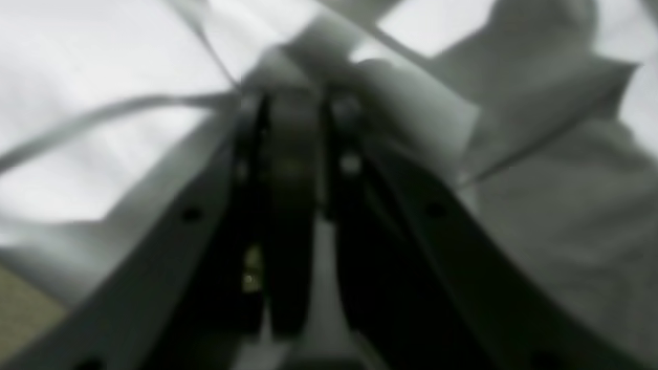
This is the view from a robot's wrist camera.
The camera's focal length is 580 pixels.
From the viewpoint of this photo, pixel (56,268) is 13.7 centimeters away.
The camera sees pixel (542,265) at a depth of 14.9 centimeters.
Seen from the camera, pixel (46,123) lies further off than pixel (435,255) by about 5.2 centimeters.
